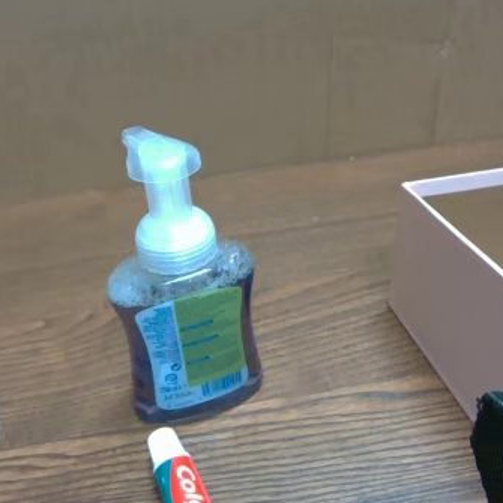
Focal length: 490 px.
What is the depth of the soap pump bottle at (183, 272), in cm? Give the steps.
Actual span ≈ 7.7 cm
Edges: (110, 277), (253, 269)
Span in the image = √((253 − 110)² + (277 − 269)²) = 143 px
Depth = focal length × actual span / span in the image = 490 × 7.7 / 143 = 26.4 cm
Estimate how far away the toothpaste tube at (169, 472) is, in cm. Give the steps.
Actual span ≈ 2.0 cm
Edges: (157, 479), (192, 462)
Span in the image = √((192 − 157)² + (479 − 462)²) = 39 px
Depth = focal length × actual span / span in the image = 490 × 2.0 / 39 = 25.1 cm
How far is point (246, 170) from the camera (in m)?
0.630
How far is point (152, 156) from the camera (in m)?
0.235
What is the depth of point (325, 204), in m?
0.530
